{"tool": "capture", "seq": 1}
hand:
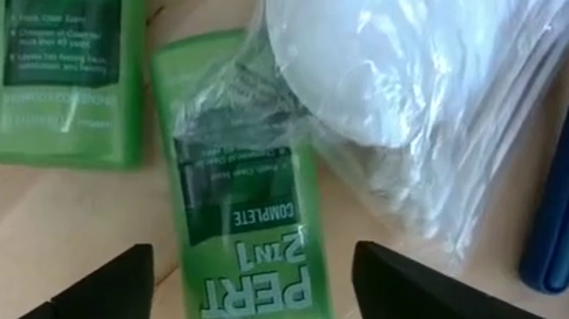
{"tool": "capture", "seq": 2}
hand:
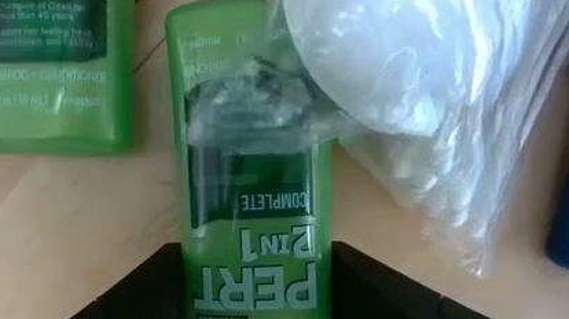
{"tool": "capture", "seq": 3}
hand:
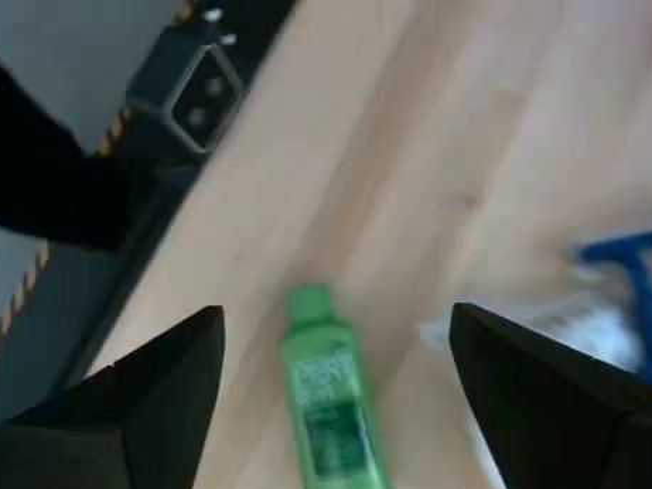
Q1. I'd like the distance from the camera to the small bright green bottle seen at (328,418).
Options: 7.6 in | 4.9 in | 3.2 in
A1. 7.6 in

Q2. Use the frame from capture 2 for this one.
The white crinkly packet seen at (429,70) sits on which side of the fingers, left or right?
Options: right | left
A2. right

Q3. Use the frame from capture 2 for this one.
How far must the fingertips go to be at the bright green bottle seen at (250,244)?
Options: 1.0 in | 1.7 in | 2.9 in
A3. 1.0 in

